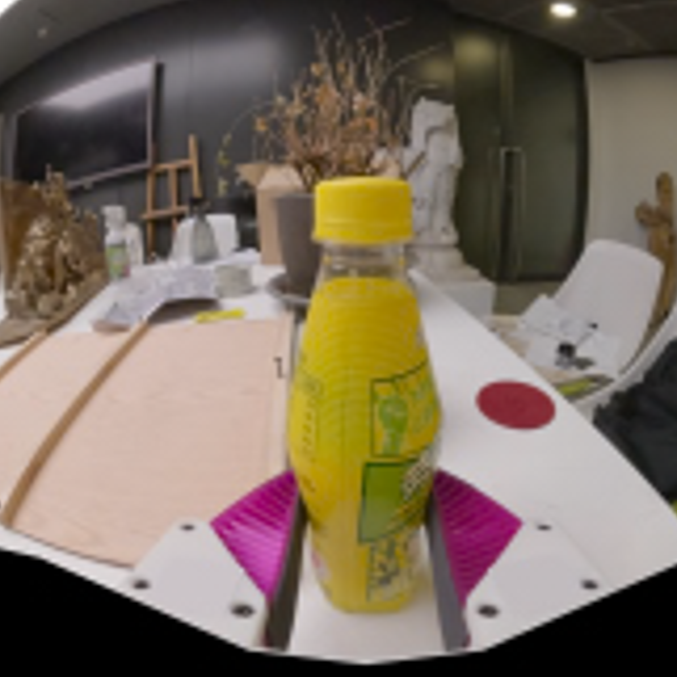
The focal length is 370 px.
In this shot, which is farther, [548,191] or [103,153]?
[548,191]

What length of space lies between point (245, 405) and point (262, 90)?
103.84 inches

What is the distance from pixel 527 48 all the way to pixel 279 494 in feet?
13.44

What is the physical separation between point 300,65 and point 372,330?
2880mm

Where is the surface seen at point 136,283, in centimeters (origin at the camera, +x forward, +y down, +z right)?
(87.8, -14.3, -54.8)

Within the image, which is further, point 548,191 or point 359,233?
point 548,191

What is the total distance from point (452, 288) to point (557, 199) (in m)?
2.02

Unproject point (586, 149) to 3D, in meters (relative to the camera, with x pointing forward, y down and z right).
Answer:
(2.871, -2.039, 2.621)

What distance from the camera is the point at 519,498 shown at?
9.77 inches

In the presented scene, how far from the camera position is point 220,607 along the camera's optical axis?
0.215 ft

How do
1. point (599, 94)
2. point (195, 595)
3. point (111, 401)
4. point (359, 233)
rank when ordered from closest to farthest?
point (195, 595)
point (359, 233)
point (111, 401)
point (599, 94)

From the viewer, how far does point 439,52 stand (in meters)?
2.24

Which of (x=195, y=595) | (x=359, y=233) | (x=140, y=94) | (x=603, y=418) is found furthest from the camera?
(x=140, y=94)

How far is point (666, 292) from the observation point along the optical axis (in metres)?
2.22

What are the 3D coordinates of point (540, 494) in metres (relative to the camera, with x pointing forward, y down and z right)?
(0.247, 0.129, 0.162)

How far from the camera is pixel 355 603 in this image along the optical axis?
157 millimetres

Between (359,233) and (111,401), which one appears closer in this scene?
(359,233)

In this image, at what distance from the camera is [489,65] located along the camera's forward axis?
2.44 m

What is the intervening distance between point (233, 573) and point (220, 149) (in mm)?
2773

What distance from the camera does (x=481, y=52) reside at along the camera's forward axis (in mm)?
2375

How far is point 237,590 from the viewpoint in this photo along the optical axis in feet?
0.24

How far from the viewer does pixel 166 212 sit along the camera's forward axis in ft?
7.60

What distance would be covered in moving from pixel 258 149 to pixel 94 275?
1.86 metres
